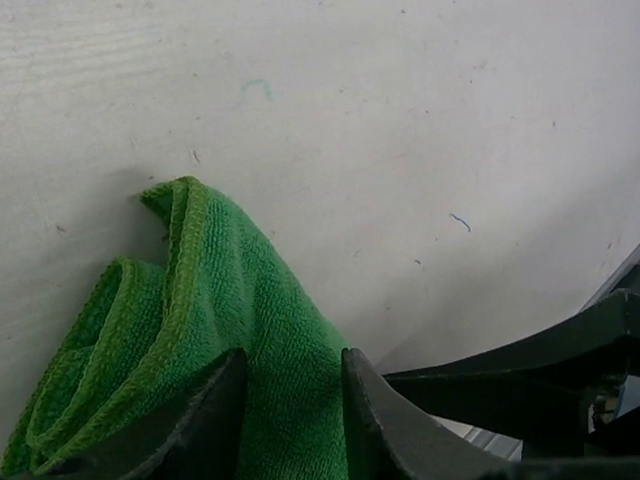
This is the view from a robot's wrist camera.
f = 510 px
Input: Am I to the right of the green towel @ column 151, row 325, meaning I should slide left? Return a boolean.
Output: True
